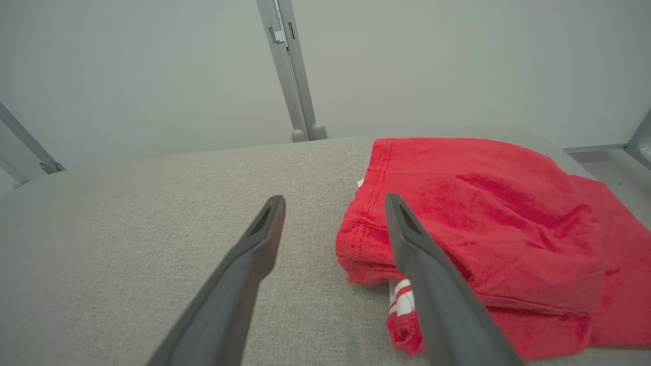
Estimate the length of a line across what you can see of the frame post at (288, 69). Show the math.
Actual size ≈ 6.9 cm
Endpoints: (276, 73), (304, 66)
Size in the image = √((304 - 276)² + (73 - 66)²) = 29 px
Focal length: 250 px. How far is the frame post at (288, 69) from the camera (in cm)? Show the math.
Depth = focal length × actual size / size in the image = 250 × 6.9 / 29 = 59.5 cm
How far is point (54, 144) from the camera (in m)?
0.815
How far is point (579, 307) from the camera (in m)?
0.141
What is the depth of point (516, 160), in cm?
19.4
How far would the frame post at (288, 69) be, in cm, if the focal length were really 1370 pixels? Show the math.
Depth = focal length × actual size / size in the image = 1370 × 6.9 / 29 = 326.0 cm
